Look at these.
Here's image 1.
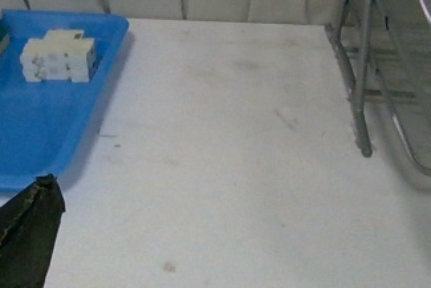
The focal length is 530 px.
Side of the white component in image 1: left.
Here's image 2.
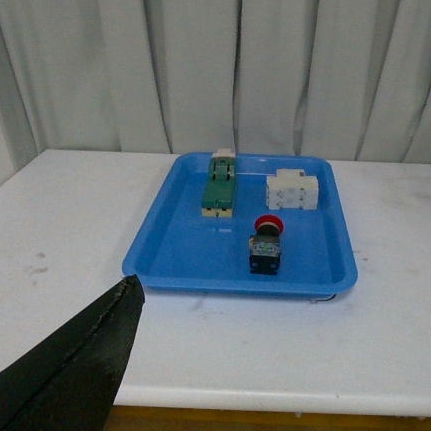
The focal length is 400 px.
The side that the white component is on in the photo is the right.
